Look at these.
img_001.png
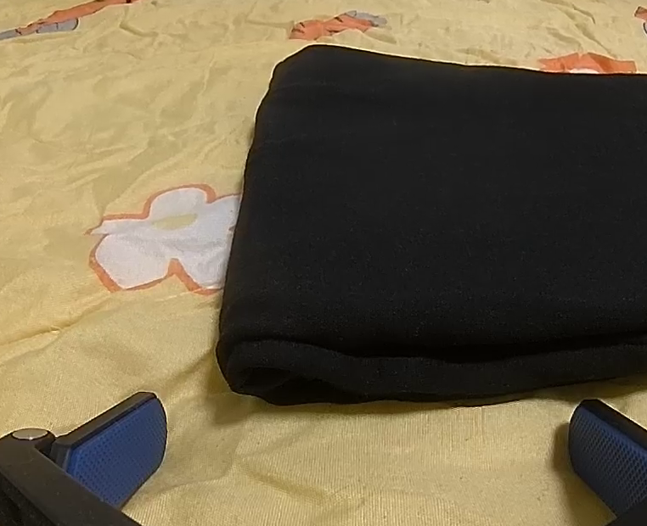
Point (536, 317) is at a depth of 0.145 metres.
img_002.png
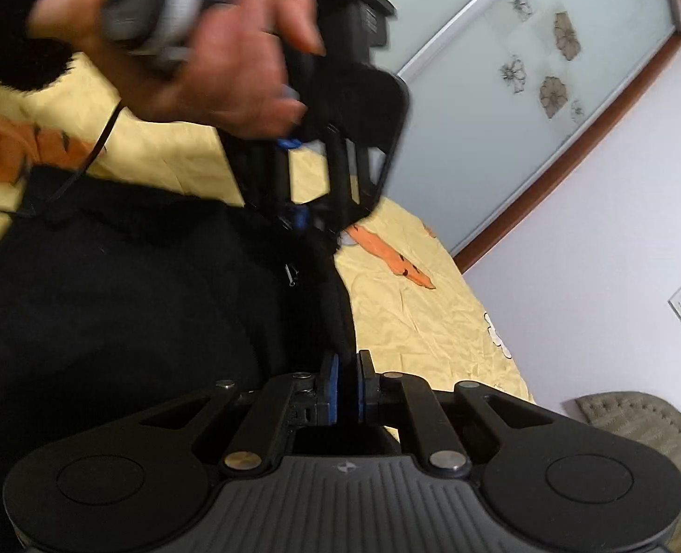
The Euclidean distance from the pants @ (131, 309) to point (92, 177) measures 0.102 metres.
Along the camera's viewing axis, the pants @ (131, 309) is 0.150 metres out.
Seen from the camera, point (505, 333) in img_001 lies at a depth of 0.144 metres.
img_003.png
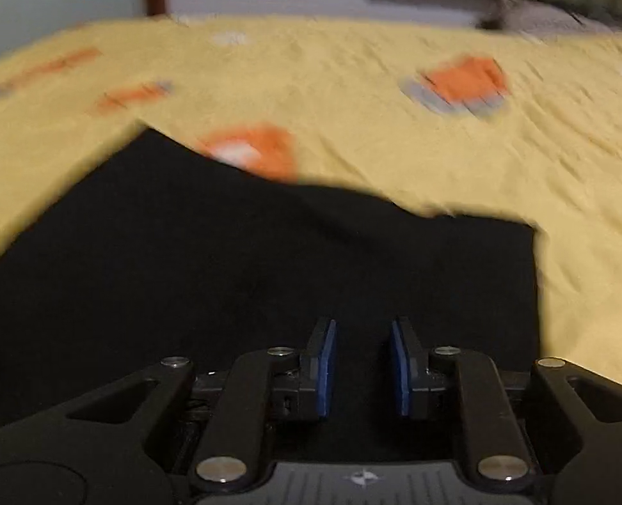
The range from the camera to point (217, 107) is 0.468 metres.
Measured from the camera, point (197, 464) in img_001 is 0.138 metres away.
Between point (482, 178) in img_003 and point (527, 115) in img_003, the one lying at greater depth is point (527, 115) in img_003.
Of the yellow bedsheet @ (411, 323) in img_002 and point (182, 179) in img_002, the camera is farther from the yellow bedsheet @ (411, 323) in img_002.
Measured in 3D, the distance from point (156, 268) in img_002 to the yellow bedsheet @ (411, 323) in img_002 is 0.248 metres.
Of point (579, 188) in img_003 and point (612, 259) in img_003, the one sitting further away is point (579, 188) in img_003.
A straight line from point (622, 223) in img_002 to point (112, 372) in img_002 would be 1.555 metres long.
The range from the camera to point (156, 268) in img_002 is 0.176 metres.
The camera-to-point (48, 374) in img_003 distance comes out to 0.166 metres.
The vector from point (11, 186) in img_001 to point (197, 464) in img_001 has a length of 0.169 metres.
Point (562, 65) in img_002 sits 0.873 metres from the camera.
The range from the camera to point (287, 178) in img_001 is 0.198 metres.
